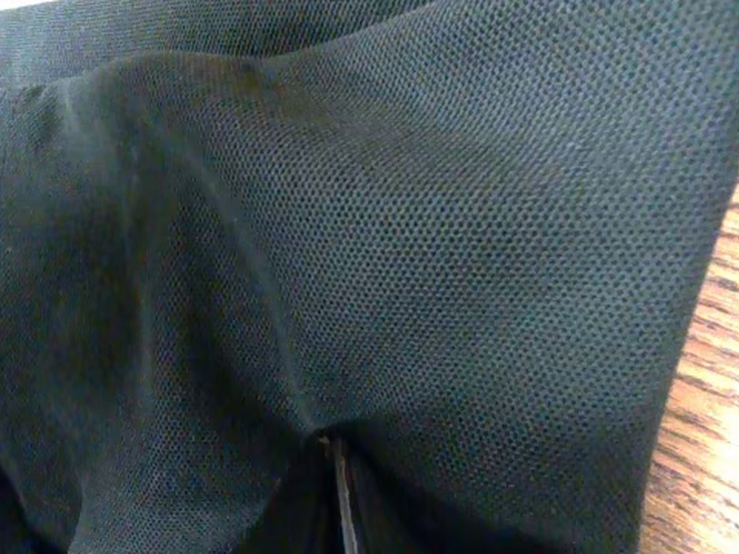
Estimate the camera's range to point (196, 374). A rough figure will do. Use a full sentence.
Looking through the camera, point (196, 374) is about 9 cm away.
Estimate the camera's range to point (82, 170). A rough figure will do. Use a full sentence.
Looking through the camera, point (82, 170) is about 11 cm away.
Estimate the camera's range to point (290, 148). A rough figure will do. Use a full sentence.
Looking through the camera, point (290, 148) is about 8 cm away.
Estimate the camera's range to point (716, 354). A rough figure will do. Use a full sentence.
Looking through the camera, point (716, 354) is about 7 cm away.
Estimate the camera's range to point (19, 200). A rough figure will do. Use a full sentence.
Looking through the camera, point (19, 200) is about 11 cm away.
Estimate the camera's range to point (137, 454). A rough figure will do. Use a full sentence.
Looking through the camera, point (137, 454) is about 10 cm away.
